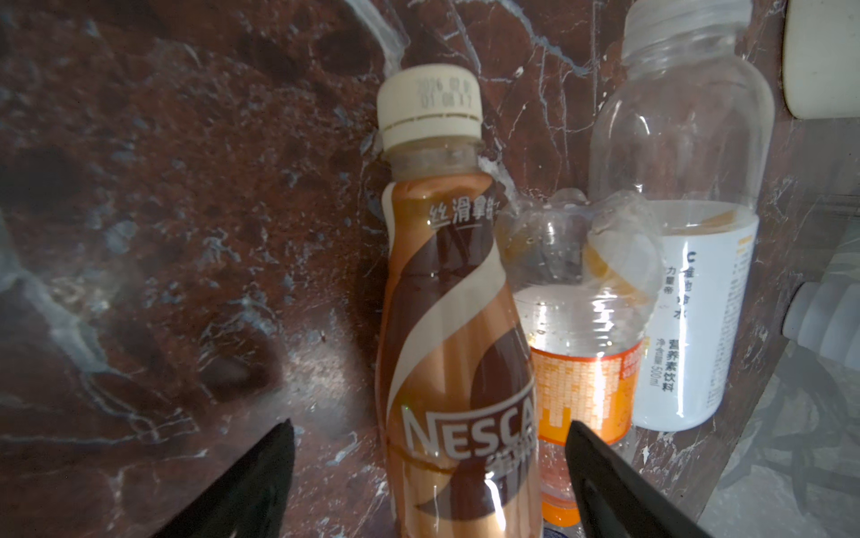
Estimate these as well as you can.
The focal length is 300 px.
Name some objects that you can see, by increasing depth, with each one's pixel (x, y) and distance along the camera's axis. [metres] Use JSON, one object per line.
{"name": "white plastic object", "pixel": [425, 101], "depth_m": 0.081}
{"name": "brown Nescafe coffee bottle", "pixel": [455, 392], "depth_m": 0.084}
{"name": "clear white-label bottle", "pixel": [689, 129], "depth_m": 0.124}

